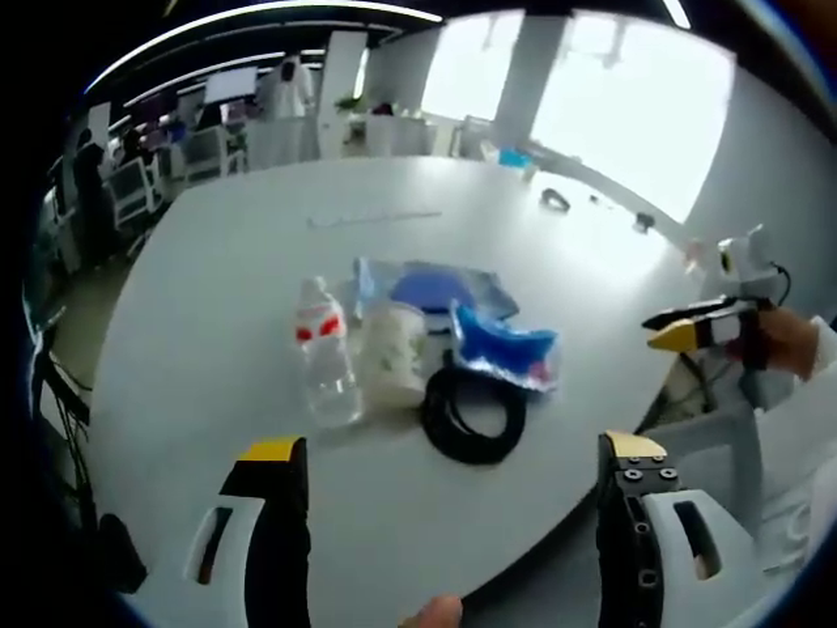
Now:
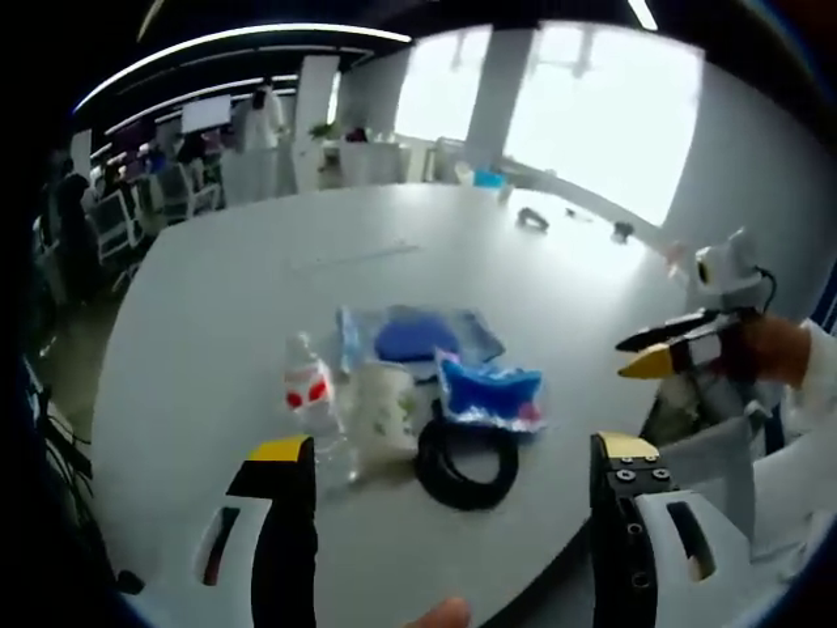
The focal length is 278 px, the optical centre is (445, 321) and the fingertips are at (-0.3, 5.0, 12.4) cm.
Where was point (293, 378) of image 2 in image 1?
[305, 315]
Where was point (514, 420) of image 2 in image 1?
[524, 377]
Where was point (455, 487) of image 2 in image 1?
[460, 438]
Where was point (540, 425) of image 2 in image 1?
[550, 386]
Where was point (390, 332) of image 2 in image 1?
[406, 285]
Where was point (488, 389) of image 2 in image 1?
[500, 342]
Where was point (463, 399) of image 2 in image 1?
[475, 348]
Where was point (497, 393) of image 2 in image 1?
[509, 348]
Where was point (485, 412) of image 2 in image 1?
[496, 365]
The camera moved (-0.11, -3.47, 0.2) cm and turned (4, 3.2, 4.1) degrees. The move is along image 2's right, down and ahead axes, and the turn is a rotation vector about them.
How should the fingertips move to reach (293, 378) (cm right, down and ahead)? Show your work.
In image 1: (305, 315)
Lens distortion: too large to triangulate
Depth by eye ≈ 23.5 cm
Right of the camera ≈ -14.6 cm
Down from the camera ≈ 5.5 cm
Offset = (right, down, depth) - fingertips = (-14.6, 5.5, 23.5) - (-0.3, 5.0, 12.4) = (-14.3, 0.5, 11.1) cm
Is that point where the fingertips would close? no
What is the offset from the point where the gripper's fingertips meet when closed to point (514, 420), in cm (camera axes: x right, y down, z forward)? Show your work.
In image 1: (524, 377)
Lens distortion: too large to triangulate
Depth by eye ≈ 28.6 cm
Right of the camera ≈ 7.6 cm
Down from the camera ≈ 10.8 cm
Offset = (right, down, depth) - fingertips = (7.6, 10.8, 28.6) - (-0.3, 5.0, 12.4) = (7.9, 5.8, 16.2) cm
Is that point where the fingertips would close? no
